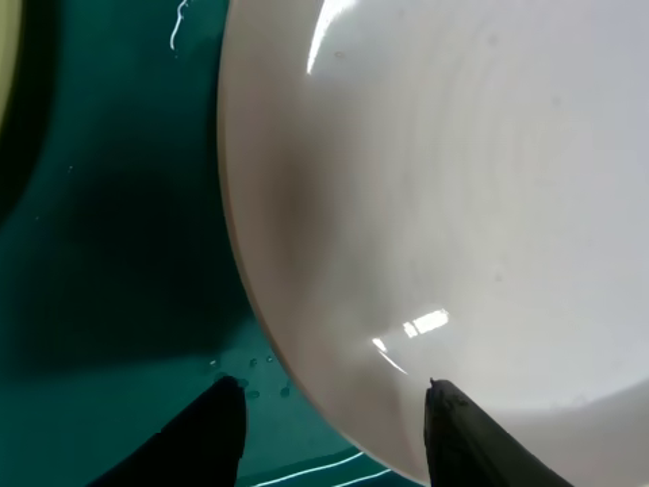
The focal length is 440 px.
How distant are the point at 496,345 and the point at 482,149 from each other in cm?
5.4

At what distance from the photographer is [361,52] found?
9.5 centimetres

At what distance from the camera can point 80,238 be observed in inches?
3.90

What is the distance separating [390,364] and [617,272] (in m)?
0.069

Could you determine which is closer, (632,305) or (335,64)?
(335,64)

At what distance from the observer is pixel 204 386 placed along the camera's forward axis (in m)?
0.113

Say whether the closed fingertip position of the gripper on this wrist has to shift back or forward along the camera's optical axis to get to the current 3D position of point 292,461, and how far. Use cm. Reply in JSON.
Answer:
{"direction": "forward", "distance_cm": 2.8}

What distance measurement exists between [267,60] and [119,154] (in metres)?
0.038

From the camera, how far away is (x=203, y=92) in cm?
9.5

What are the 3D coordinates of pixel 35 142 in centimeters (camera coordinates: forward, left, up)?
(9.3, 6.0, 2.1)

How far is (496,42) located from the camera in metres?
0.099

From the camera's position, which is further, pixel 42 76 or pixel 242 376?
pixel 242 376

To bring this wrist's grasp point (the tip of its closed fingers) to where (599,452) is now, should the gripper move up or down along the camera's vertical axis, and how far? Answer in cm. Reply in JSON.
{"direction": "down", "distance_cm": 2.8}

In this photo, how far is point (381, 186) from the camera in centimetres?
10.3

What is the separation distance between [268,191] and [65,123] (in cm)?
4.4

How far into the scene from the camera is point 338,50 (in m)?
0.094

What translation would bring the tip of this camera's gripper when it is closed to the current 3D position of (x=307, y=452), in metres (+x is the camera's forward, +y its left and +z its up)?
(0.028, 0.006, -0.025)

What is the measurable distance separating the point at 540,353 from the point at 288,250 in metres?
0.078

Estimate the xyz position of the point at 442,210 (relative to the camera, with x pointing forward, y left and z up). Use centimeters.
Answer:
(10.7, -2.9, 0.8)

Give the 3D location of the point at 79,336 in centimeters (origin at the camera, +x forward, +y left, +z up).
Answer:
(10.5, 5.8, -2.2)

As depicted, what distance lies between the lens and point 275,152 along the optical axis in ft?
0.313

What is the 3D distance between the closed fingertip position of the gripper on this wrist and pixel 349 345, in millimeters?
17

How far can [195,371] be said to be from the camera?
0.366 feet

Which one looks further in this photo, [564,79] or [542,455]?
[542,455]

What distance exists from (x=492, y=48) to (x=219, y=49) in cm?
6.1
